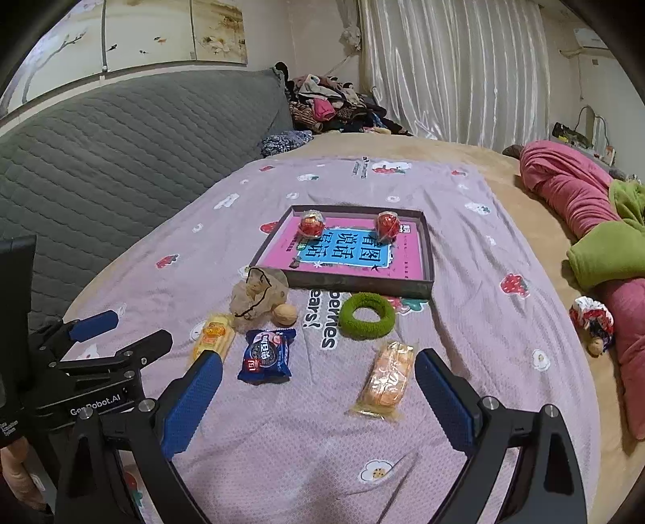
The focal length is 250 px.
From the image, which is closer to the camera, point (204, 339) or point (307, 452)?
point (307, 452)

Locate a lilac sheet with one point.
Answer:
(463,322)

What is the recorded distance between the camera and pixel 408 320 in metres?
0.330

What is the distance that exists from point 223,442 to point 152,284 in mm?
371

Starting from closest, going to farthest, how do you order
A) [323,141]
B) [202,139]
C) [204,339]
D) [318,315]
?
[204,339]
[318,315]
[202,139]
[323,141]

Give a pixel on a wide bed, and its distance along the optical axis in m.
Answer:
[463,169], 0.780 m

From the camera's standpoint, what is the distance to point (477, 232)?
46.4cm

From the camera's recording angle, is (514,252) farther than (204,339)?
Yes

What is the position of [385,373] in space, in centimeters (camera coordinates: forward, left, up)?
(24.1, -6.9, -9.6)

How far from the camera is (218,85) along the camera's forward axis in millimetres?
869

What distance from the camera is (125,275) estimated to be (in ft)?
1.513

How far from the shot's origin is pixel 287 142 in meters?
1.232

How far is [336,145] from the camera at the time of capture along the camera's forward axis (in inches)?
47.93

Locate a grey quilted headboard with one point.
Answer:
[120,153]

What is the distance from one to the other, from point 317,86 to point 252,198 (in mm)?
1640

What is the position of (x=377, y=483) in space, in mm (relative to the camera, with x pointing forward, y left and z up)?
(175, -55, -193)

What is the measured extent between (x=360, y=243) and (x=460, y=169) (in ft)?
2.184

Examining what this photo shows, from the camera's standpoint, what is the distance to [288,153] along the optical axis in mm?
1178

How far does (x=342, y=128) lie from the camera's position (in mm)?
1650

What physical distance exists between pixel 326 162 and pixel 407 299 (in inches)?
28.58
